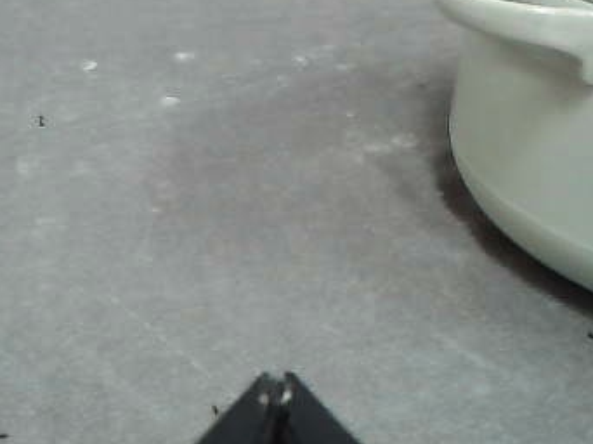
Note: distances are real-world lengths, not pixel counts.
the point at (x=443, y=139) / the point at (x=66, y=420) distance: 261 mm.
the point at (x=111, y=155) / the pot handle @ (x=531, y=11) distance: 251 mm.
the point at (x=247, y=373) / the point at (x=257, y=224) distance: 99 mm.
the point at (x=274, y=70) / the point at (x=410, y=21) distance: 135 mm.
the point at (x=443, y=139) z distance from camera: 439 mm.
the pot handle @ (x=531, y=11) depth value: 249 mm.
